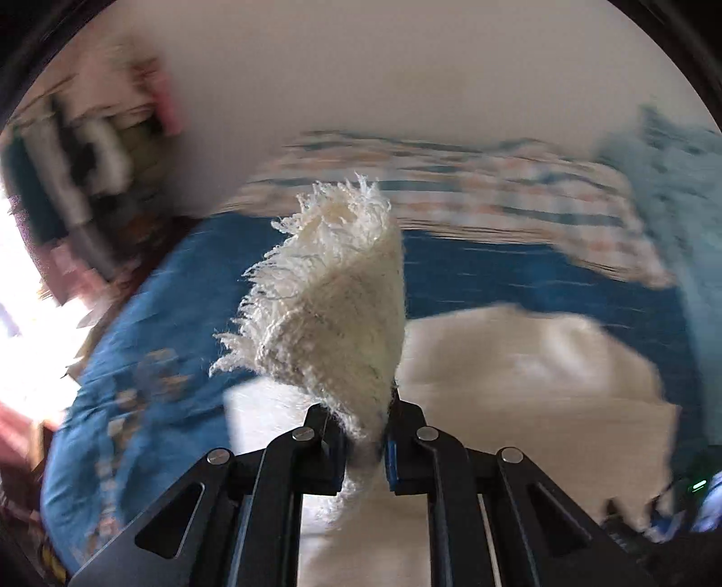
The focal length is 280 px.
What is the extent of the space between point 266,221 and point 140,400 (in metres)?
0.441

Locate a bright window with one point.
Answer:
(27, 325)

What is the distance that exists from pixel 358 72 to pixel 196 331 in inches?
35.63

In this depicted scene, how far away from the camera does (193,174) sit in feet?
3.801

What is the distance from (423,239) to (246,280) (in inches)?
12.93

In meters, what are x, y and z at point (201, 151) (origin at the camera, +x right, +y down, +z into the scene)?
(-0.813, -0.773, 1.038)

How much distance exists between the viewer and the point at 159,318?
40.5cm

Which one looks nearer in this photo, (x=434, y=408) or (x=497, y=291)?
(x=434, y=408)

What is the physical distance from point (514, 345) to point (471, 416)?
11.4cm

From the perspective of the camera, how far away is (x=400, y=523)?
214 mm

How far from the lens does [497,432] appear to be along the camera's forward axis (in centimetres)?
26.1

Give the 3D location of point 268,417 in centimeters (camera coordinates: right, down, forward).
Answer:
(-11.8, 13.3, 30.2)

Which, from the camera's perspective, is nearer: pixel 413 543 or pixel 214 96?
pixel 413 543

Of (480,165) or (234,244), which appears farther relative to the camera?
(480,165)

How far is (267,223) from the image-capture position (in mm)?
557

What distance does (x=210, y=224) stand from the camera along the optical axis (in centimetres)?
57.3

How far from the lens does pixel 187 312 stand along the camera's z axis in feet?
1.364

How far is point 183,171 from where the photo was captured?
3.760 ft
